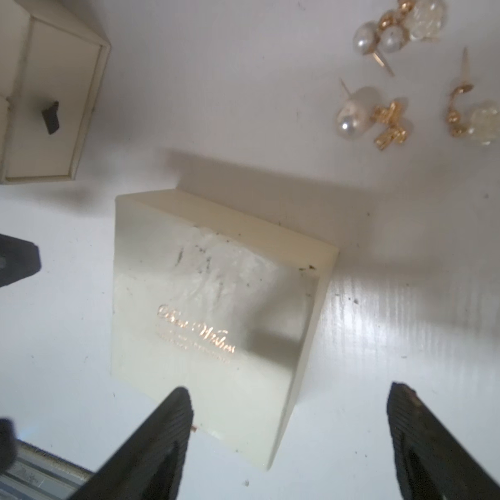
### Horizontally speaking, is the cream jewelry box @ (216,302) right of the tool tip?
Nope.

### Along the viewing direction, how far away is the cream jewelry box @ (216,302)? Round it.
11 centimetres.

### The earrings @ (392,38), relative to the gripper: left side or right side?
Right.

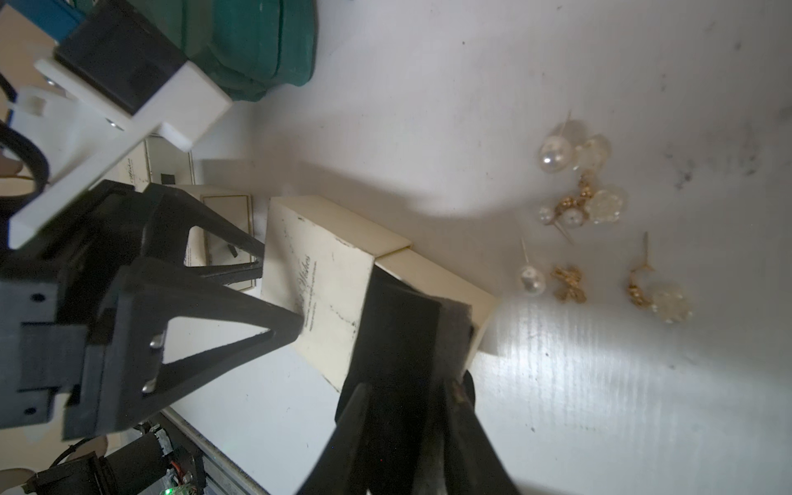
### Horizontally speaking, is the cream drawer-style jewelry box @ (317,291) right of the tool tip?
Nope.

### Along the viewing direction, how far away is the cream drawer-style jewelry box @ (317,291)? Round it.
15 centimetres.

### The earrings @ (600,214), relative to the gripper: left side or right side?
Right.

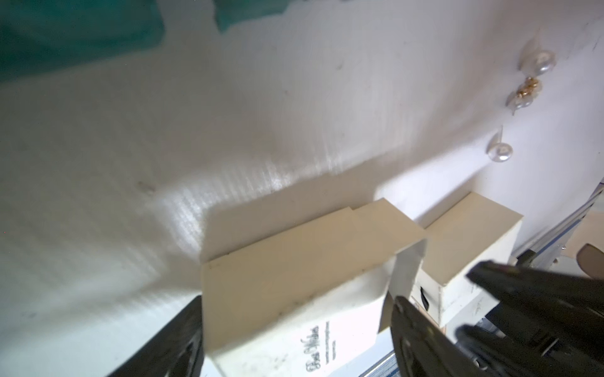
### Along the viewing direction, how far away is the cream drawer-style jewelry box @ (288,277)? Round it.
9 centimetres.

